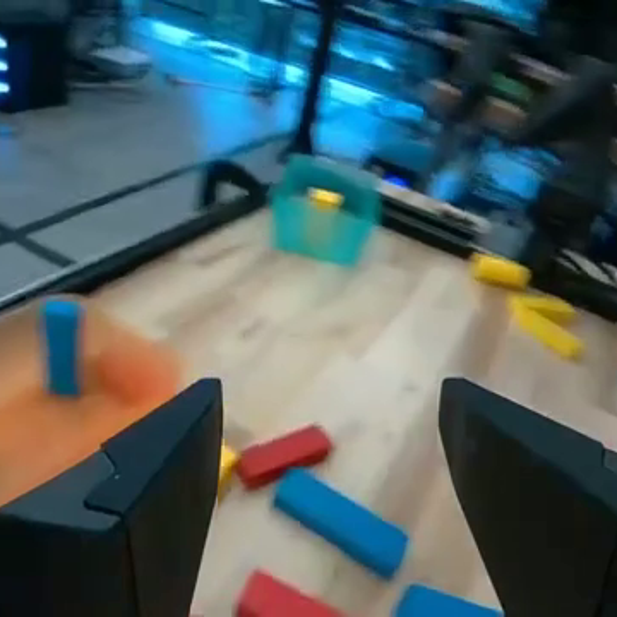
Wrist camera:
(1) Towing the yellow block at 496,271 and the red block at 300,448 away from the lens together, is the yellow block at 496,271 the trailing one?
(a) no (b) yes
Solution: (a) no
(2) Would a gripper moving from the blue block at 331,515 to the yellow block at 496,271 need to go rightward in the frame?
(a) yes (b) no
Solution: (a) yes
(3) If the box drawn around the blue block at 331,515 is expanded until it covers the yellow block at 496,271 too, which vertical edge of the box stays where it was, the left or right one?
(a) left (b) right
Solution: (a) left
(4) When a scanner sweeps this picture from top to bottom, does it reach the red block at 300,448 earlier than the yellow block at 496,271?
(a) yes (b) no
Solution: (b) no
